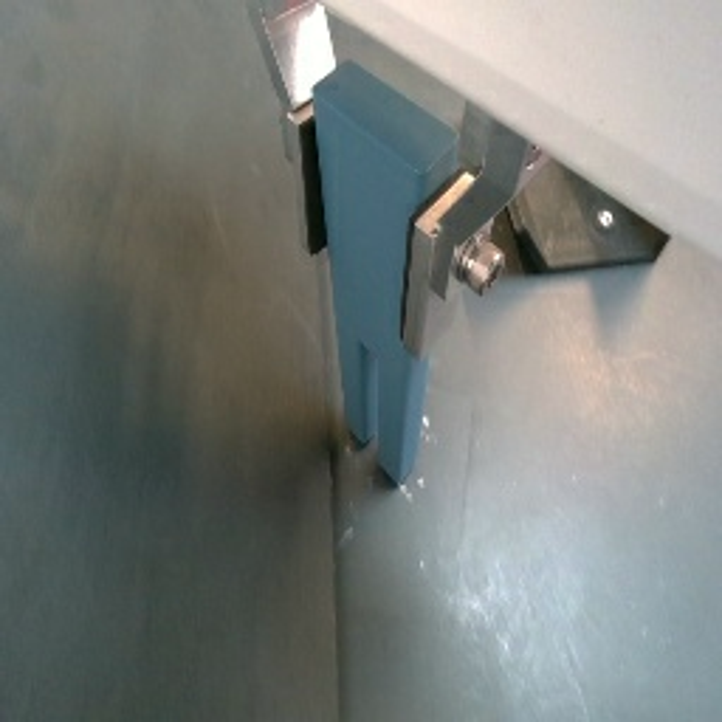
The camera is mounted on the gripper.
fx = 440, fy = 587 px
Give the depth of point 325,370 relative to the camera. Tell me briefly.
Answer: The z-distance from the camera to point 325,370 is 25.8 centimeters.
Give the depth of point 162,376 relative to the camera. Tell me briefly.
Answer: The z-distance from the camera to point 162,376 is 17.8 centimeters.
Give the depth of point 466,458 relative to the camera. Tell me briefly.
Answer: The z-distance from the camera to point 466,458 is 23.9 centimeters.
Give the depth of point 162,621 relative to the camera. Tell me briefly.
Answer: The z-distance from the camera to point 162,621 is 14.7 centimeters.
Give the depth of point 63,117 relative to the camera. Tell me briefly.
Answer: The z-distance from the camera to point 63,117 is 18.7 centimeters.
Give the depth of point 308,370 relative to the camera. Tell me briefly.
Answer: The z-distance from the camera to point 308,370 is 24.0 centimeters.
